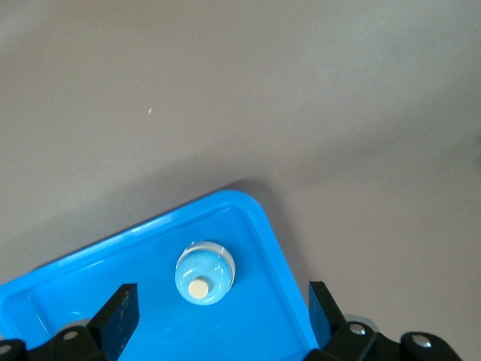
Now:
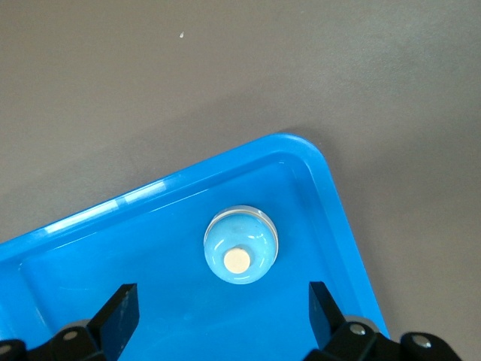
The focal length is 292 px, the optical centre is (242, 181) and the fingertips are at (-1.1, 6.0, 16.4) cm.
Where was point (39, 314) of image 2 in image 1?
[47, 332]
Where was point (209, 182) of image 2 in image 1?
[177, 225]
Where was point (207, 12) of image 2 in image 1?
[168, 92]
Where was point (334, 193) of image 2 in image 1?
[272, 237]
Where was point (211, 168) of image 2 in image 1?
[176, 218]
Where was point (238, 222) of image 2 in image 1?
[200, 257]
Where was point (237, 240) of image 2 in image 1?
[198, 273]
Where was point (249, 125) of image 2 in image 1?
[208, 178]
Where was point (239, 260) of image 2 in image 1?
[200, 288]
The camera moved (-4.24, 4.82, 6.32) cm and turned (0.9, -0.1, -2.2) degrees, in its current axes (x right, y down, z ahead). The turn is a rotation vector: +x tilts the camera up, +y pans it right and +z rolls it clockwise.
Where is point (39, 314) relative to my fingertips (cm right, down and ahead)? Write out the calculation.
Same point in image 1: (47, 332)
Lens distortion: small
Without the rotation = (47, 332) rotated by (-0.9, 0.1, 2.2) degrees = (40, 330)
Disparity in y = 330 - 314 = 16 px
Pixels from centre = 330 - 181 = 149 px
Depth = (focal length * move down - pixels from centre * move ahead) / disparity = (292 * 4.82 - 149 * 6.32) / 16 = (1407.44 - 941.68) / 16 = 465.76 / 16 = 29.1 cm
Right of the camera ~ -20.4 cm
Down from the camera ~ 13.5 cm
From the fingertips = (right, down, depth) - fingertips = (-20.4, 13.5, 29.1) - (-1.1, 6.0, 16.4) = (-19.3, 7.5, 12.7) cm
Is that point where the fingertips would close? no
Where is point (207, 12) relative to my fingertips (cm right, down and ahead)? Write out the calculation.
Same point in image 1: (168, 92)
Lens distortion: small
Without the rotation = (168, 92) rotated by (-0.9, 0.1, 2.2) degrees = (172, 94)
Disparity in y = 94 - 12 = 82 px
Pixels from centre = 94 - 181 = -87 px
Depth = (focal length * move down - pixels from centre * move ahead) / disparity = (292 * 4.82 - (-87) * 6.32) / 82 = (1407.44 - (-549.84)) / 82 = 1957.28 / 82 = 23.9 cm
Right of the camera ~ -2.8 cm
Down from the camera ~ -14.0 cm
From the fingertips = (right, down, depth) - fingertips = (-2.8, -14.0, 23.9) - (-1.1, 6.0, 16.4) = (-1.7, -20.0, 7.5) cm
Is that point where the fingertips would close? no
